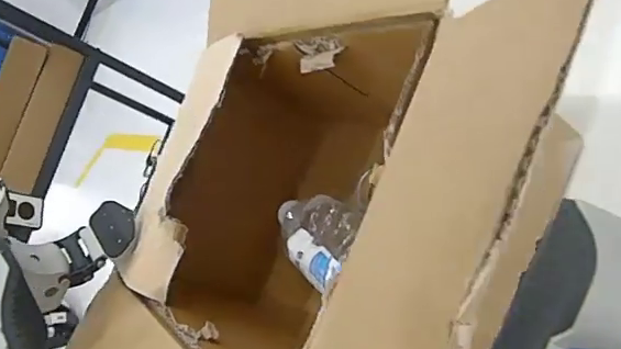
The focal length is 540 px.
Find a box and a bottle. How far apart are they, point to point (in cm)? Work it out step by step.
Box: at (337, 68), depth ≈ 42.0 cm
Bottle: at (318, 229), depth ≈ 45.8 cm
Difference in the image plane ≈ 13.1 cm
Depth difference = 45.8 - 42.0 = 3.8 cm
Total distance = sqrt(difference in the image plane^2 + depth difference^2) = sqrt(13.1^2 + 3.8^2) = 13.6 cm
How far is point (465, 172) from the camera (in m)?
0.20
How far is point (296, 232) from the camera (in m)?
0.48
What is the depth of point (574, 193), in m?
0.34
